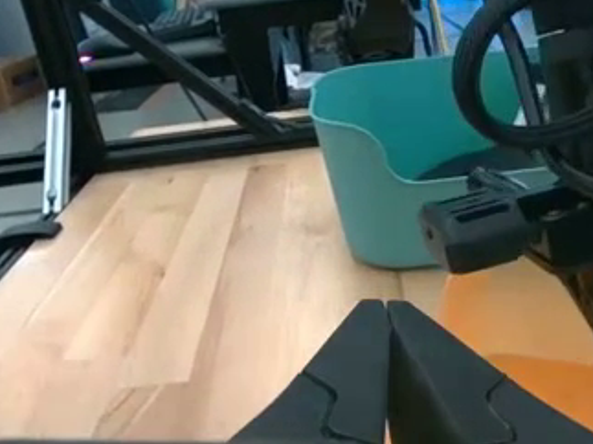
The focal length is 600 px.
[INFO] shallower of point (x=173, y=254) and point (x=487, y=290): point (x=487, y=290)
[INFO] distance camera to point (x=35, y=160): 764 mm
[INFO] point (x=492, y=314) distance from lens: 334 mm
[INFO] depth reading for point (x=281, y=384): 344 mm
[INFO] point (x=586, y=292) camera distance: 245 mm
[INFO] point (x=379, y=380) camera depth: 73 mm
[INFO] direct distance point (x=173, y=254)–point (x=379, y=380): 460 mm
